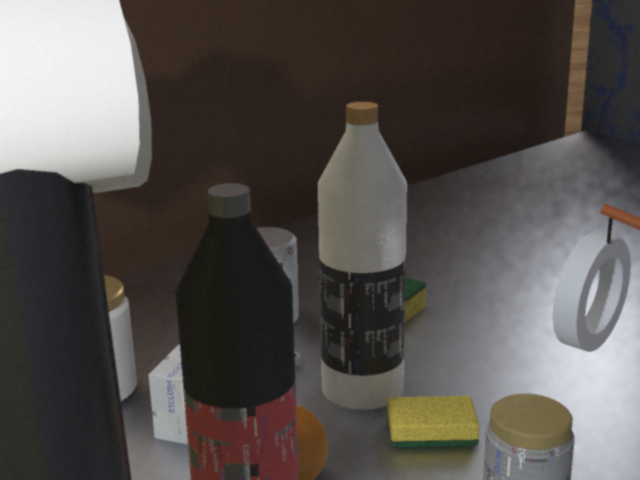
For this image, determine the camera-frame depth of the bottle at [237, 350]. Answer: 0.690 metres
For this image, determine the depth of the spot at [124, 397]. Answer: 1.009 metres
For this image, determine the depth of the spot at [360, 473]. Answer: 0.889 metres
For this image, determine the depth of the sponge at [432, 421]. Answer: 0.924 metres
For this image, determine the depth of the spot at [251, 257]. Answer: 0.688 metres
